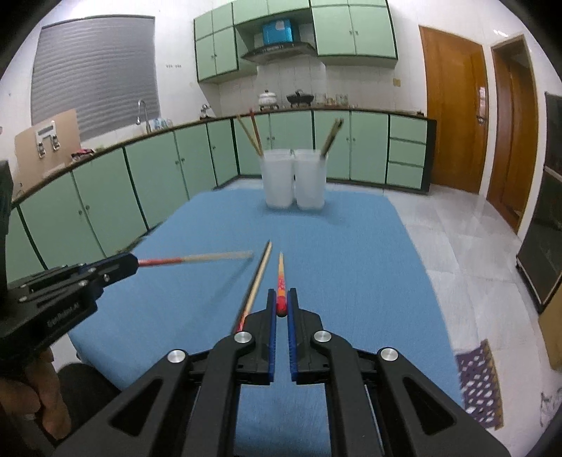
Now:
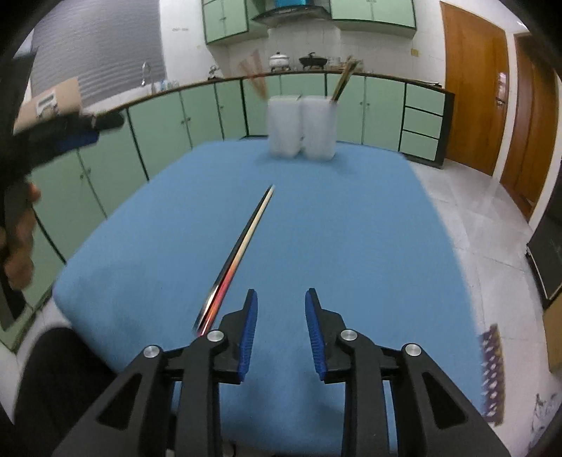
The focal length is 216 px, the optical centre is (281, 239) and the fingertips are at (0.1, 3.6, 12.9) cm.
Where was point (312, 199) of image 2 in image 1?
[306, 254]
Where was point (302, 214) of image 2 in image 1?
[298, 269]
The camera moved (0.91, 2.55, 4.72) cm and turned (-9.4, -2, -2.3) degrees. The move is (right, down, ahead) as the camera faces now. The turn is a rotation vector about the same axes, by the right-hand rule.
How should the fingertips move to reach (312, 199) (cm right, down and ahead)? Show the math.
In image 1: (306, 254)
Lens distortion: small
With the camera's turn undone = (306, 254) rotated by (9.4, 2, 2.3) degrees = (314, 220)
Shift in y = 220 - 199 = 21 px
Pixels from centre = 220 - 239 = -19 px
Depth = (focal length * move down - pixels from centre * move ahead) / shift = (216 * 2.55 - (-19) * 4.72) / 21 = (550.8 - (-89.68)) / 21 = 640.48 / 21 = 30.5 cm
Right of the camera = (x - centre x) * depth / focal length = (312 - 281) * 30.5 / 216 = 4.4 cm
Down from the camera = (y - centre y) * depth / focal length = (199 - 239) * 30.5 / 216 = -5.6 cm
From the fingertips = (right, down, depth) - fingertips = (4.4, -5.6, 30.5) - (0.1, 3.6, 12.9) = (4.3, -9.2, 17.6) cm
Is that point where the fingertips would close? no
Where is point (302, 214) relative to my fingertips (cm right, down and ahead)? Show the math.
In image 1: (298, 269)
Lens distortion: small
With the camera's turn undone = (298, 269) rotated by (9.4, 2, 2.3) degrees = (305, 234)
Shift in y = 234 - 214 = 20 px
Pixels from centre = 234 - 239 = -5 px
Depth = (focal length * move down - pixels from centre * move ahead) / shift = (216 * 2.55 - (-5) * 4.72) / 20 = (550.8 - (-23.6)) / 20 = 574.4 / 20 = 28.7 cm
Right of the camera = (x - centre x) * depth / focal length = (302 - 281) * 28.7 / 216 = 2.8 cm
Down from the camera = (y - centre y) * depth / focal length = (214 - 239) * 28.7 / 216 = -3.3 cm
From the fingertips = (right, down, depth) - fingertips = (2.8, -3.3, 28.7) - (0.1, 3.6, 12.9) = (2.7, -6.9, 15.8) cm
Is that point where the fingertips would close? no
